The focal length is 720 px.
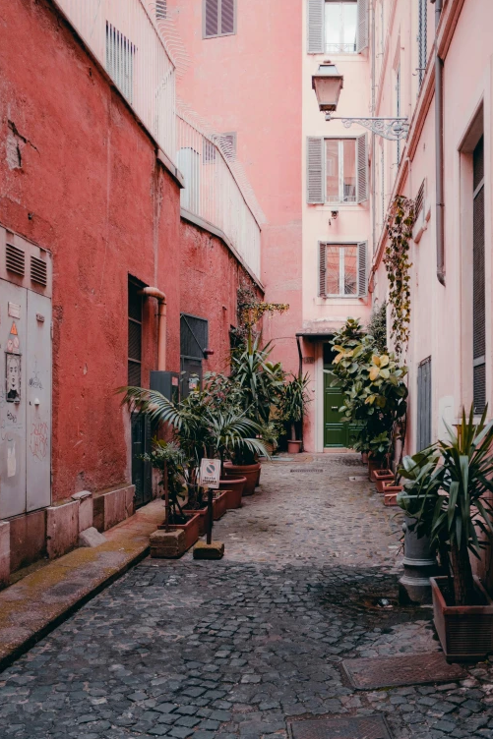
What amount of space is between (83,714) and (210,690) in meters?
0.66

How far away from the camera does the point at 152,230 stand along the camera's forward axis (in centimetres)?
919

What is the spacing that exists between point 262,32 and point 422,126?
12770mm

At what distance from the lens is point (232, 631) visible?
181 inches

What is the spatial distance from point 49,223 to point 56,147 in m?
0.70

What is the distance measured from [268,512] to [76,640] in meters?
5.00

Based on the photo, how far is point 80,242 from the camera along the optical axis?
6.81 metres

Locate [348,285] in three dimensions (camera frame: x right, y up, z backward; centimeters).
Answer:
(266, 219, -1864)

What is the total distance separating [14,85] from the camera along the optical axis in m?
5.43

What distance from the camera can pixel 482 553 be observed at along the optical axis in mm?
4589

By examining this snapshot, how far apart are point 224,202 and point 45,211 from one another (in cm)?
831

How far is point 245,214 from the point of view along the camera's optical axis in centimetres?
1658

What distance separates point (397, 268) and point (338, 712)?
25.5ft

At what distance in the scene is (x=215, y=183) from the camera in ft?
43.7

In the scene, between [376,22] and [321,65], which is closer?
[321,65]

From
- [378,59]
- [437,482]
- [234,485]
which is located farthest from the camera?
[378,59]

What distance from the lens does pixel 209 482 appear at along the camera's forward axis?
21.8 ft

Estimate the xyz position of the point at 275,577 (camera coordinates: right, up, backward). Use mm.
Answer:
(235, -1716, -5923)

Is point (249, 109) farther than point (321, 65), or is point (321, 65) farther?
point (249, 109)

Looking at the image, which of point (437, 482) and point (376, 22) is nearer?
point (437, 482)

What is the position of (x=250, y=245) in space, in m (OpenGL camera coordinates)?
(0.10, 3.01, -17.33)

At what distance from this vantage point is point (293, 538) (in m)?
7.55

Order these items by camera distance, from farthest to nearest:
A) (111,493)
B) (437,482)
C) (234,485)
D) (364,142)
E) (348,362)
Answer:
(364,142) > (348,362) > (234,485) > (111,493) > (437,482)
